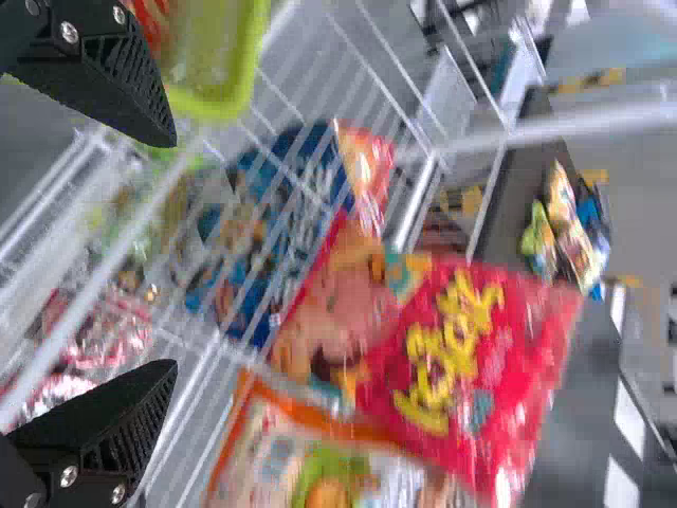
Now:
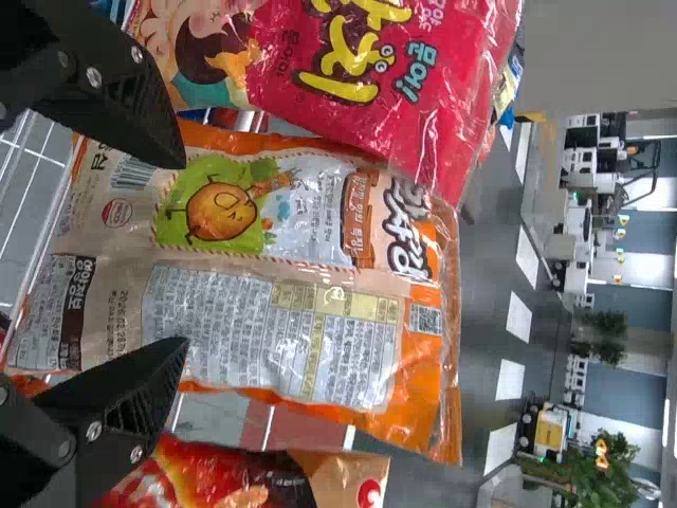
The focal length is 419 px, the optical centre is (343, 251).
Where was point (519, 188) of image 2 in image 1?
[617, 338]
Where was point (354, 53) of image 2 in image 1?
[434, 393]
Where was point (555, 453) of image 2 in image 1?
out of view
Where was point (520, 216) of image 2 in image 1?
[618, 367]
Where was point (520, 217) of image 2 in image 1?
[618, 368]
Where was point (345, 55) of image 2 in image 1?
[427, 394]
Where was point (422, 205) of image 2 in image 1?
out of view
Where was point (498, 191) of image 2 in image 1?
[591, 340]
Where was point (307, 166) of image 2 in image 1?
[391, 471]
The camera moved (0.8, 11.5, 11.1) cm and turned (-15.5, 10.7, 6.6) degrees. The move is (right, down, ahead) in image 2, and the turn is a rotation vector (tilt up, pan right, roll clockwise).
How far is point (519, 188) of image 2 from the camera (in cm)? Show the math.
In image 1: (617, 338)
Lens distortion: small
With the camera's turn undone = (617, 338) rotated by (15.5, -10.7, -6.6) degrees = (515, 196)
Shift in y = 196 − 188 = 8 px, too small to triangulate
Estimated depth ≈ 551.6 cm
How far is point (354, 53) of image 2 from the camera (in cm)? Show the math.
In image 1: (434, 393)
Lens distortion: small
With the camera's turn undone = (434, 393) rotated by (15.5, -10.7, -6.6) degrees = (360, 267)
Shift in y = 267 − 53 = 214 px
Pixels from centre = 267 − 251 = 16 px
Depth = (focal length × move down − pixels from centre × move ahead) / shift = (419 × 11.5 − 16 × 11.1) / 214 = (4818.5 − 177.6) / 214 = 4640.9 / 214 = 21.7 cm
